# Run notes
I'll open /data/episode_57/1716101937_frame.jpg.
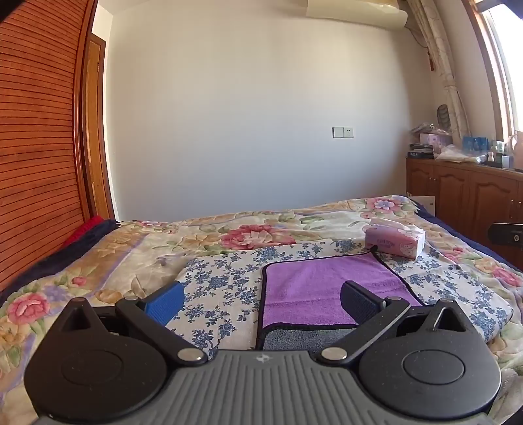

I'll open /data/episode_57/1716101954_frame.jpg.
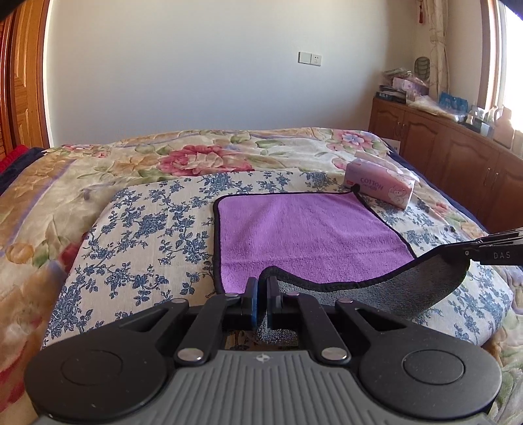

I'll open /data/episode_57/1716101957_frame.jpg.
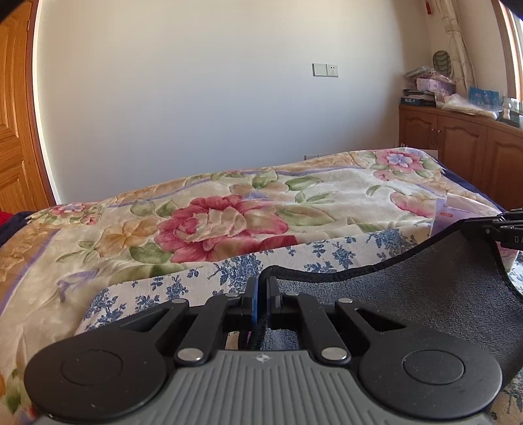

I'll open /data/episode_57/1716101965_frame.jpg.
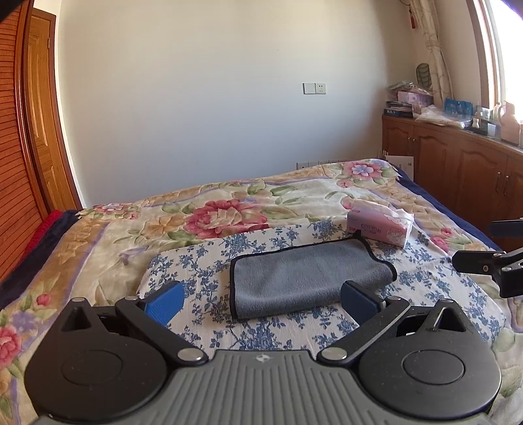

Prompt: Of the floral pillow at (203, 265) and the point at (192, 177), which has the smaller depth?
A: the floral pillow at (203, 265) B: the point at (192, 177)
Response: A: the floral pillow at (203, 265)

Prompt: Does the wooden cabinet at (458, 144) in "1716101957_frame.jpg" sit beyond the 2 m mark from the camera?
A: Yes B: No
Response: B: No

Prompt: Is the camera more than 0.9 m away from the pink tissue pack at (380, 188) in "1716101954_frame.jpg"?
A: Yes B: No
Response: B: No

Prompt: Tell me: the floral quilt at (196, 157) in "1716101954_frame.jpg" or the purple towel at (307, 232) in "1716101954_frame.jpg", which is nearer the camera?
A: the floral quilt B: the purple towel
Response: B: the purple towel

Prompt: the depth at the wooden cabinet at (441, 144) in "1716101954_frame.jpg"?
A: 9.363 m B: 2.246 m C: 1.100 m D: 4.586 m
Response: C: 1.100 m

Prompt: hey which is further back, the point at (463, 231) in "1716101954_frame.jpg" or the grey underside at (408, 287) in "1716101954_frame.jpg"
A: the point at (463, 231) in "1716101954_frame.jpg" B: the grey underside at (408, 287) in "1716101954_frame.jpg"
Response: A: the point at (463, 231) in "1716101954_frame.jpg"

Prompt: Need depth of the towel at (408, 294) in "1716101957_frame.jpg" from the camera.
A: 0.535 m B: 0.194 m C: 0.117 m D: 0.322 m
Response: B: 0.194 m

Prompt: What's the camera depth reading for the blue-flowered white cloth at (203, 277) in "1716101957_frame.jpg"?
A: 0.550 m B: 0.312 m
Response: B: 0.312 m

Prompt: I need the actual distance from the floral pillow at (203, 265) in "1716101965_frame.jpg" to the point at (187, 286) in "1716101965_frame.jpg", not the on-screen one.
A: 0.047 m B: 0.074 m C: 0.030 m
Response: B: 0.074 m

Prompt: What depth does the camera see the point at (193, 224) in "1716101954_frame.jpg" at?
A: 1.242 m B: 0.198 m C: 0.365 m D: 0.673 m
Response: C: 0.365 m

